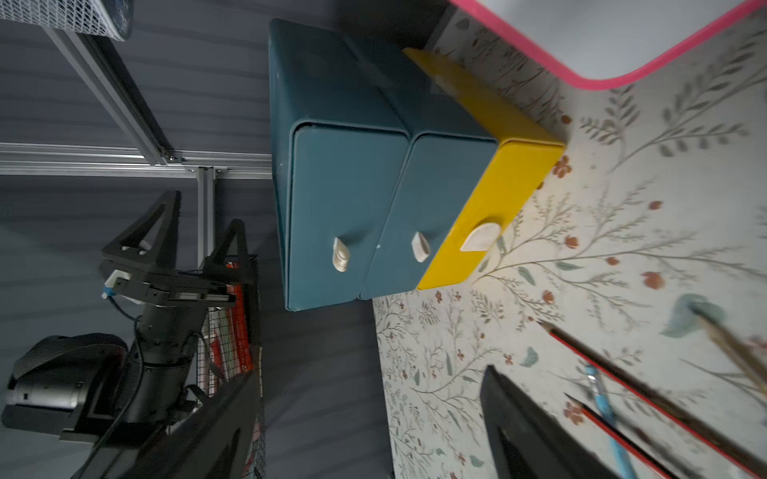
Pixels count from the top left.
Query: Robot, how far up or down in your own frame do you need to shift to line up with the red pencil at (x=664, y=406) (cm)?
Result: 8.7 down
Query: Side of the red pencil at (x=664, y=406) with respect to the end effector: left or right?
Result: right
Query: After a 3 cm push forward along its pointing axis, is the end effector still shy of the red pencil at (x=664, y=406)? Return a boolean.
Result: true
